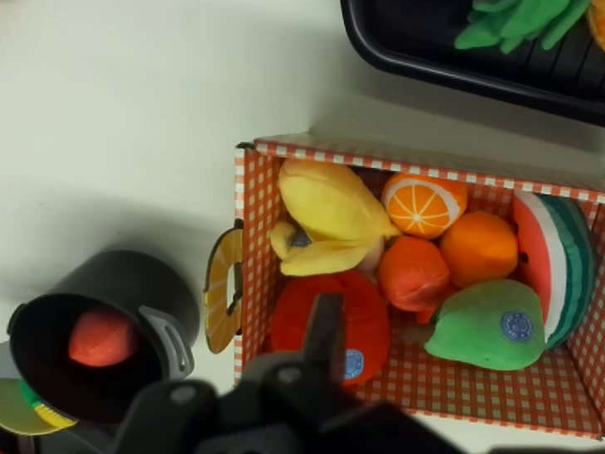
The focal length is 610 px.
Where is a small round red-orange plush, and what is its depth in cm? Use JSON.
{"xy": [413, 271], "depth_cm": 40.1}
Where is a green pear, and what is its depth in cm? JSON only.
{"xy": [494, 325], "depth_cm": 38.0}
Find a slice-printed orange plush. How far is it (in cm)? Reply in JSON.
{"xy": [424, 204], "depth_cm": 40.0}
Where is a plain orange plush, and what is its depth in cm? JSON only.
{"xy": [480, 248], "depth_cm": 41.2}
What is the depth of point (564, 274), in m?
0.40
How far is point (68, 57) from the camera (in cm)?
42.1
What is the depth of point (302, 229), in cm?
41.5
